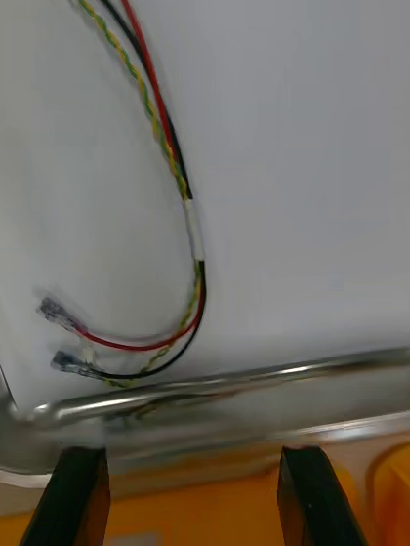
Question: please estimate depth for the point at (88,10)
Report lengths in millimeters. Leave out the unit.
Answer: 121

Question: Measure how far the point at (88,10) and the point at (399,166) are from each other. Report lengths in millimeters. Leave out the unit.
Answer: 121

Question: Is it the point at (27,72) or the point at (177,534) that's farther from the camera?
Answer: point at (177,534)

